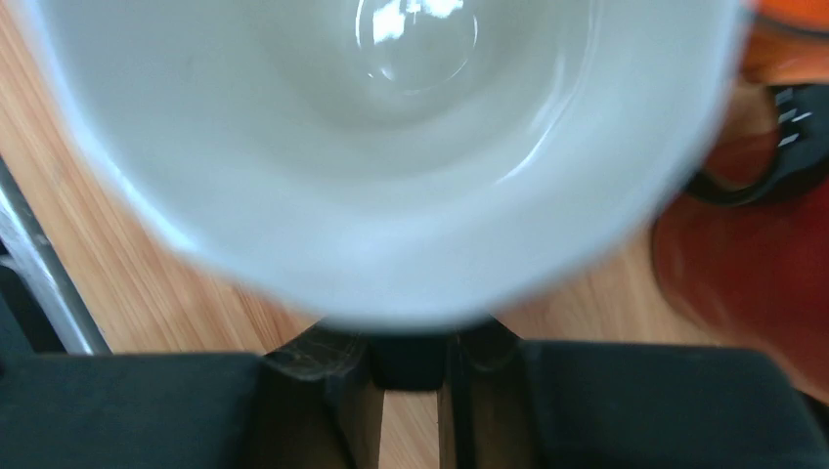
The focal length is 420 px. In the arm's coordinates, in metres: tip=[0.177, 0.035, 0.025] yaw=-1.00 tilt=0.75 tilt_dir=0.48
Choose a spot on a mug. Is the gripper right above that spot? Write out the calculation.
Mug: at (741, 232)
Going straight down, the gripper lands at: (393, 282)
Error right in the picture ~ 0.100 m
Error up in the picture ~ 0.021 m
Picture right, in the arm's axes = (cos(yaw), sin(yaw)) = (cos(-1.00), sin(-1.00)) = (0.540, -0.841)
Picture up, in the arm's axes = (-sin(yaw), cos(yaw)) = (0.841, 0.540)
Move = error right * picture right + error up * picture up = 0.100 * (0.540, -0.841) + 0.021 * (0.841, 0.540) = (0.072, -0.073) m
New position = tip + move = (0.177, 0.035) + (0.072, -0.073) = (0.249, -0.038) m
Length of the move = sqrt(0.072**2 + (-0.073)**2) = 0.103 m
Lined up (within 0.02 m)? 0.103 >= 0.02, so no
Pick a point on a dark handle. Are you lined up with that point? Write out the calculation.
Dark handle: at (799, 168)
Going straight down, the gripper lands at: (393, 282)
Error right in the picture ~ 0.088 m
Error up in the picture ~ 0.039 m
Picture right, in the arm's axes = (cos(yaw), sin(yaw)) = (cos(-1.00), sin(-1.00)) = (0.540, -0.841)
Picture up, in the arm's axes = (-sin(yaw), cos(yaw)) = (0.841, 0.540)
Move = error right * picture right + error up * picture up = 0.088 * (0.540, -0.841) + 0.039 * (0.841, 0.540) = (0.080, -0.053) m
New position = tip + move = (0.177, 0.035) + (0.080, -0.053) = (0.257, -0.018) m
Length of the move = sqrt(0.080**2 + (-0.053)**2) = 0.096 m
Lined up (within 0.02 m)? 0.096 >= 0.02, so no
